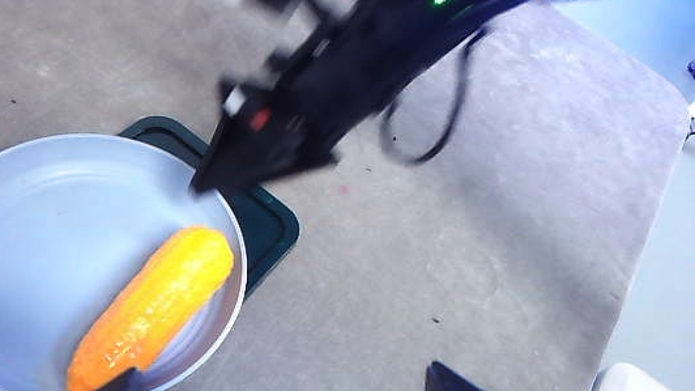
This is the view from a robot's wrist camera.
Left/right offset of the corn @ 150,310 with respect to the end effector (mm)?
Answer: Left by 83 millimetres.
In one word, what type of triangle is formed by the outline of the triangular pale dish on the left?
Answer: Round
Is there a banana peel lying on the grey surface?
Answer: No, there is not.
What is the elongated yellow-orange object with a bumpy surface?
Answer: An ear of corn
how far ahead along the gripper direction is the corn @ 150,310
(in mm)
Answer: 215 millimetres.
